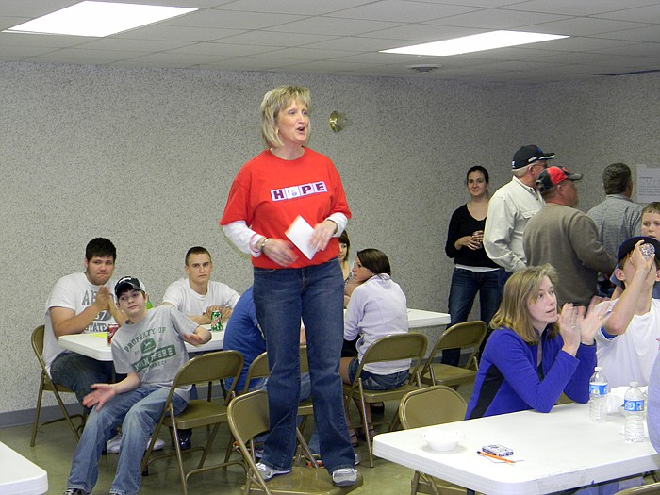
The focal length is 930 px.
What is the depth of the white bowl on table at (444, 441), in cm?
274.6
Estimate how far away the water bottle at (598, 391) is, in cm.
312.7
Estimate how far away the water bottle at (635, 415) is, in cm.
289.8
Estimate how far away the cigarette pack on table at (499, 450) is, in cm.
269.6
